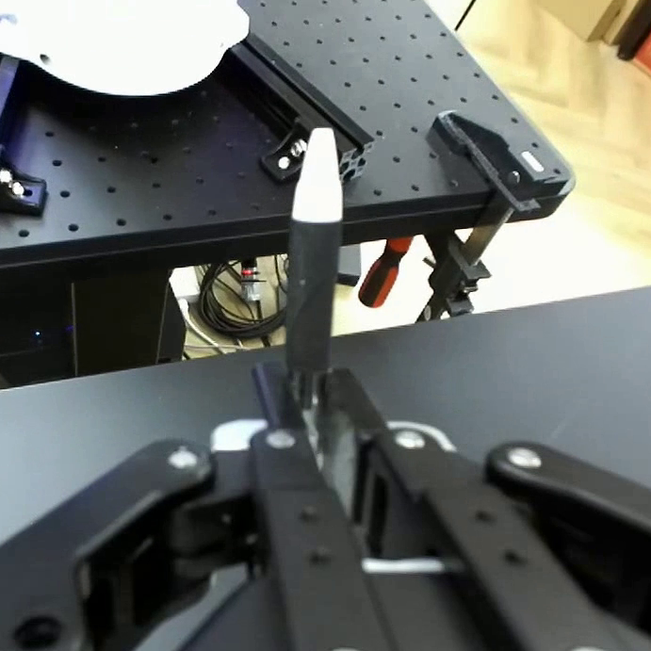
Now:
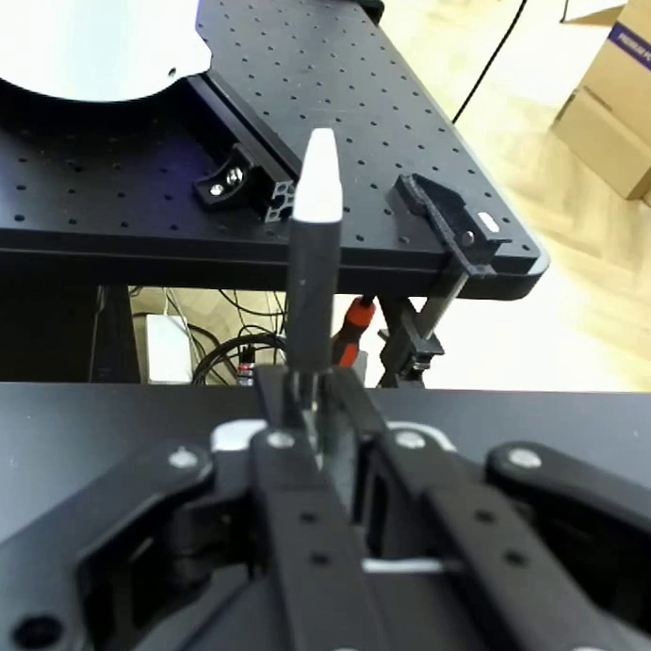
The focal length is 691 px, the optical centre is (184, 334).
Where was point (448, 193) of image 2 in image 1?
[489, 134]
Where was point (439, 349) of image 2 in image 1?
[486, 273]
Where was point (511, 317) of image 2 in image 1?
hidden
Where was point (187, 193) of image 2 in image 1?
[256, 169]
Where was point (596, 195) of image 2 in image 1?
[558, 41]
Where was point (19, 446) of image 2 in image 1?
[161, 424]
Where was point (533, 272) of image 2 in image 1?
[562, 193]
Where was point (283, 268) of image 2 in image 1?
[351, 226]
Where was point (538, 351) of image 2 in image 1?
hidden
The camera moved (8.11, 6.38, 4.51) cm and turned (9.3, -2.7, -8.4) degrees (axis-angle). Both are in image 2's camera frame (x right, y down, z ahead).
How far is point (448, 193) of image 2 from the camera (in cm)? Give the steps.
Same point in image 1: (489, 134)
Lens distortion: small
Without the rotation = (489, 134) rotated by (-9.3, 2.7, 8.4) degrees = (537, 296)
Parallax in y = 296 − 193 = 103 px
Pixels from centre = 296 − 334 = -38 px
Depth = (focal length × move down − pixels from centre × move ahead) / parallax = (691 × 6.38 − (-38) × 4.51) / 103 = (4408.58 − (-171.38)) / 103 = 4579.96 / 103 = 44.5 cm
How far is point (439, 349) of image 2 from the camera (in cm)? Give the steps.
Same point in image 1: (486, 273)
Lens distortion: small
Without the rotation = (486, 273) rotated by (-9.3, 2.7, 8.4) degrees = (524, 433)
Parallax in x = 524 − 439 = 85 px
Pixels from centre = 524 − 184 = 340 px
Depth = (focal length × move right − pixels from centre × move ahead) / parallax = (691 × 8.11 − 340 × 4.51) / 85 = (5604.01 − 1533.4) / 85 = 4070.61 / 85 = 47.9 cm
